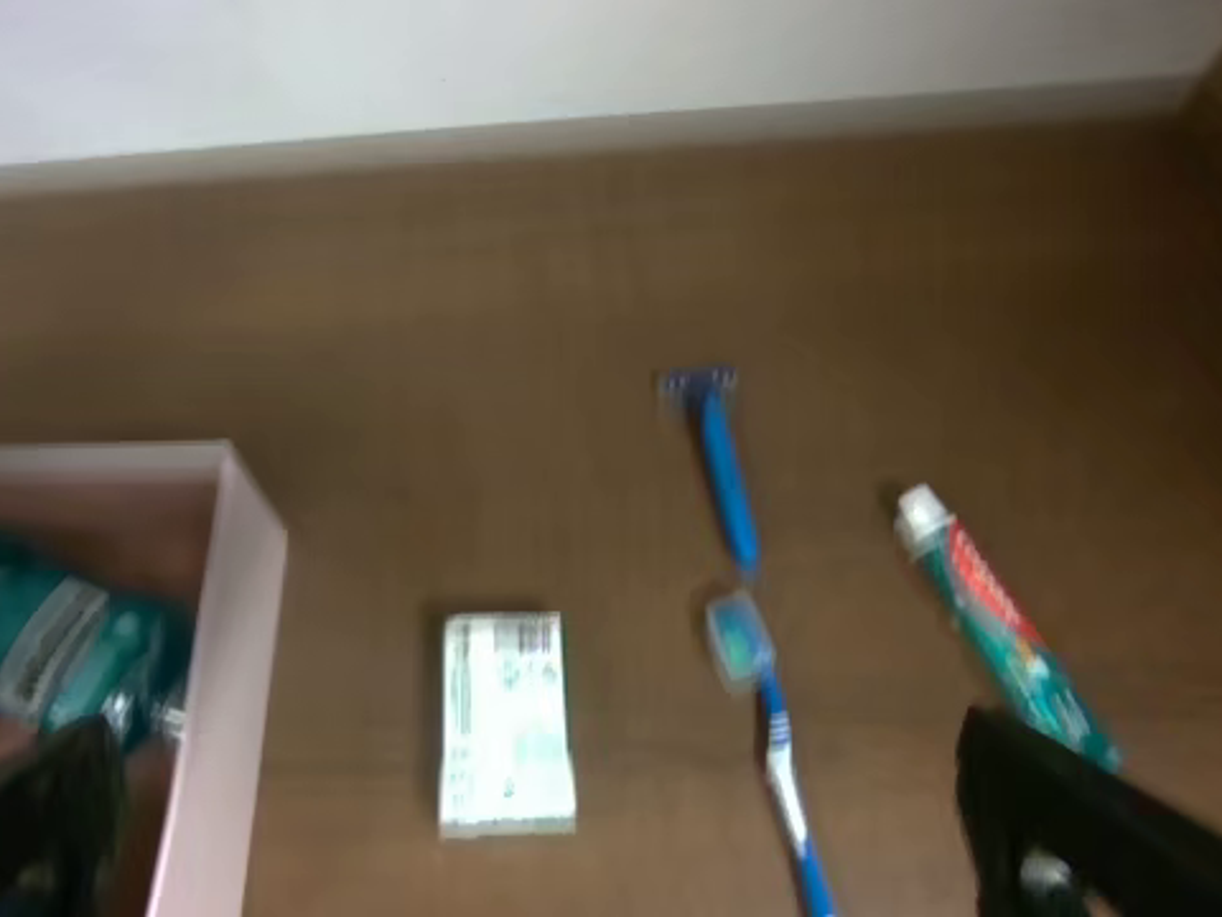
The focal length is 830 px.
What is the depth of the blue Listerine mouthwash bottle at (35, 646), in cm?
35.7
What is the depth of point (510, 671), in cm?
36.2
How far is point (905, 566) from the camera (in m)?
0.41
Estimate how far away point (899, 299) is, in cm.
49.8
